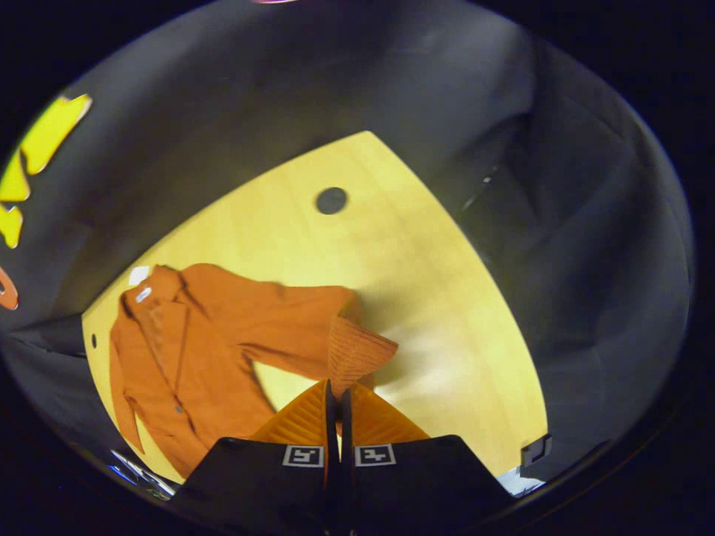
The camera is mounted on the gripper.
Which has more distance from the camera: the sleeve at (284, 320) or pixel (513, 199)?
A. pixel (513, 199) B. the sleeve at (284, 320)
A. pixel (513, 199)
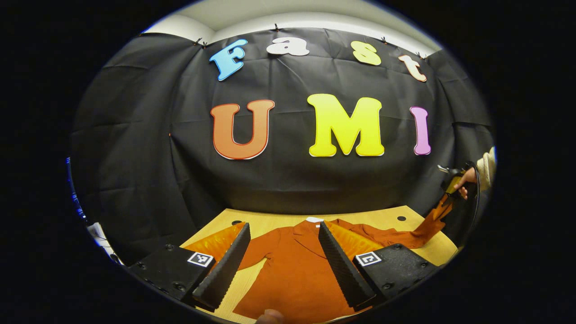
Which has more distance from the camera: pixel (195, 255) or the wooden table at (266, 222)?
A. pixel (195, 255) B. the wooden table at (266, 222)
B. the wooden table at (266, 222)
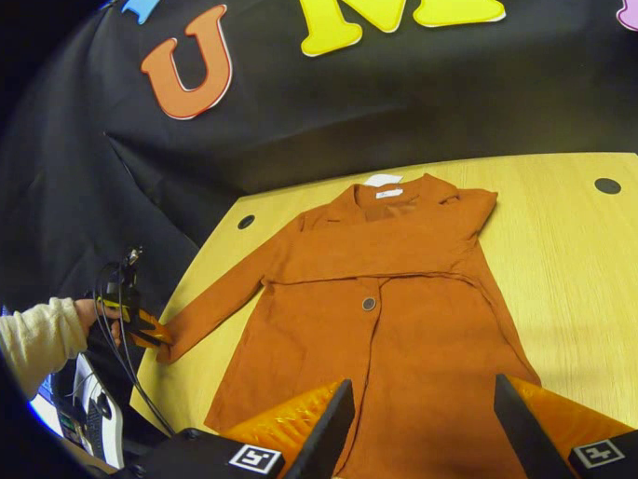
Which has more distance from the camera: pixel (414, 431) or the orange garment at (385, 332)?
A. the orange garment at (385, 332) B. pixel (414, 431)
A. the orange garment at (385, 332)
